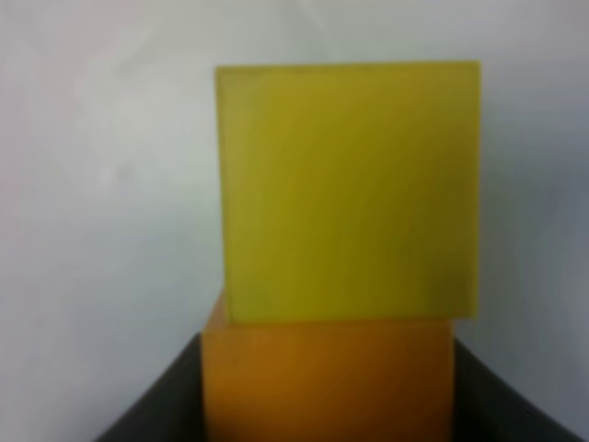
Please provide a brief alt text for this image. Yellow and orange blocks at a gripper
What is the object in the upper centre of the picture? A yellow block
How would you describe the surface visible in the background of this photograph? The background is a plain, pale grey surface that appears out of focus.
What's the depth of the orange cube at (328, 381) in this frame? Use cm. 10.1 centimeters
